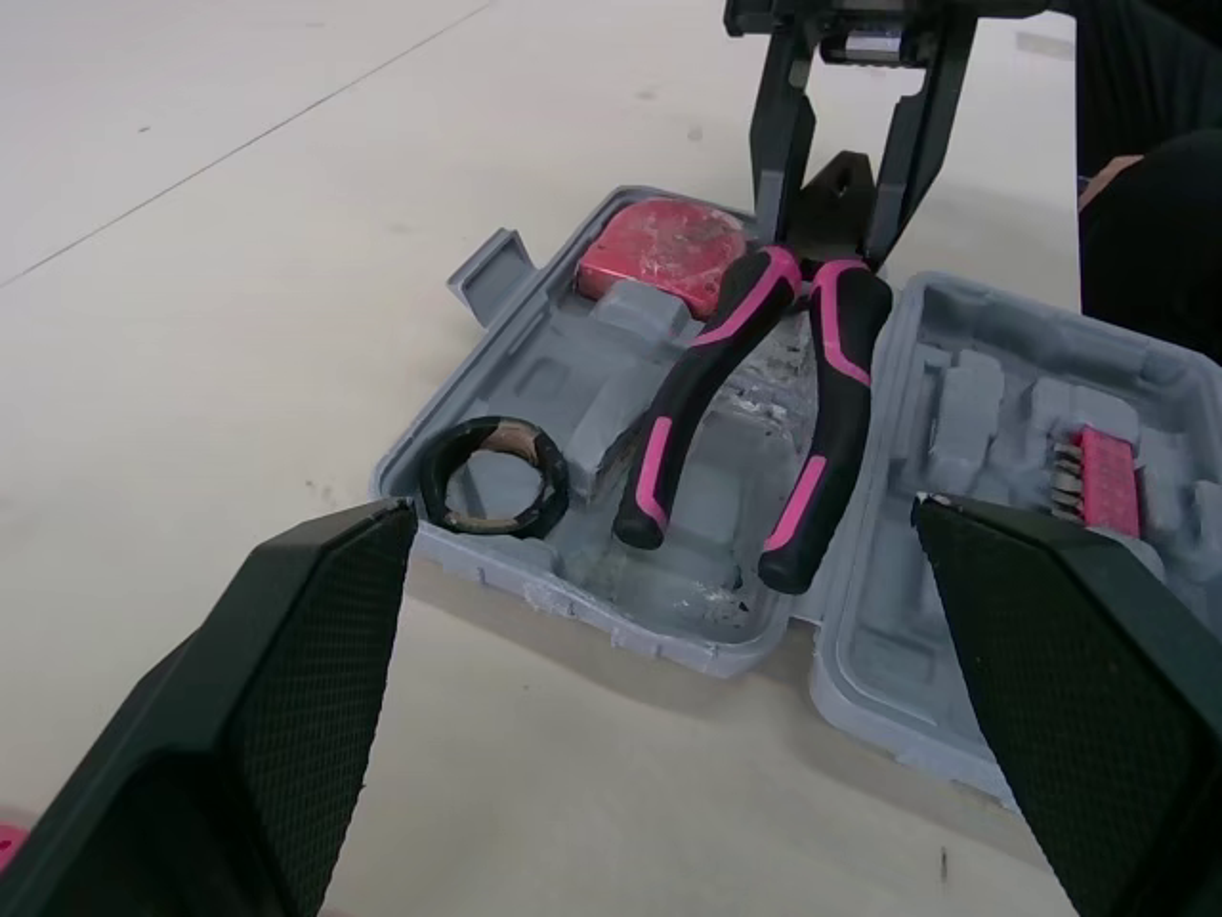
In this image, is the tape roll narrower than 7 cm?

yes

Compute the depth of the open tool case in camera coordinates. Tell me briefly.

It's about 18.6 cm away.

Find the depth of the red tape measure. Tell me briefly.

It's about 29.2 cm away.

